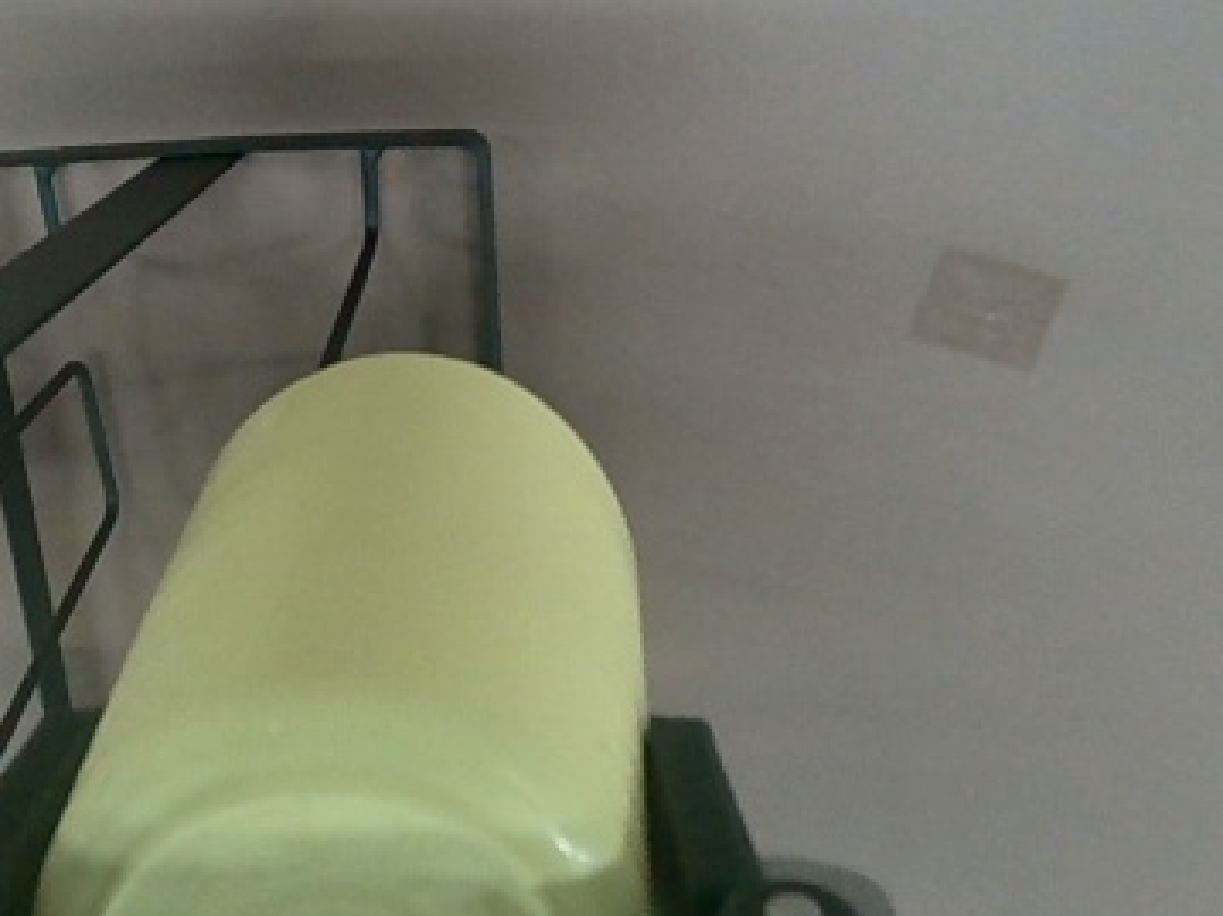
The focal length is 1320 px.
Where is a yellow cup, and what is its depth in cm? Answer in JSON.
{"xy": [345, 873], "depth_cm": 11.9}
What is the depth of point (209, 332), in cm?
32.8
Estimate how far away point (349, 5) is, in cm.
29.8
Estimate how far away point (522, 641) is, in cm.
14.1
